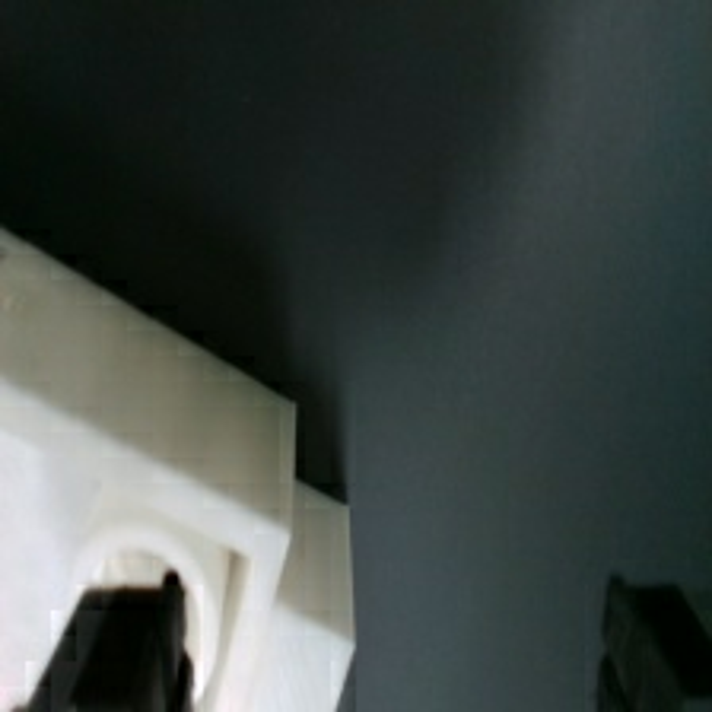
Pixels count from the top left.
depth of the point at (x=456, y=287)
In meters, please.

0.130 meters.

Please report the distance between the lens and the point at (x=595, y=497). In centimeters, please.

15.1 centimeters.

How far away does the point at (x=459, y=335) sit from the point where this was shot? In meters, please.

0.134 meters.

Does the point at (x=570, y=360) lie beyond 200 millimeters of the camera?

No.

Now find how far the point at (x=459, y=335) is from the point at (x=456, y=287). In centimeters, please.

0.8 centimeters.

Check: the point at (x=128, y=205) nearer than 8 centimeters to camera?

No.

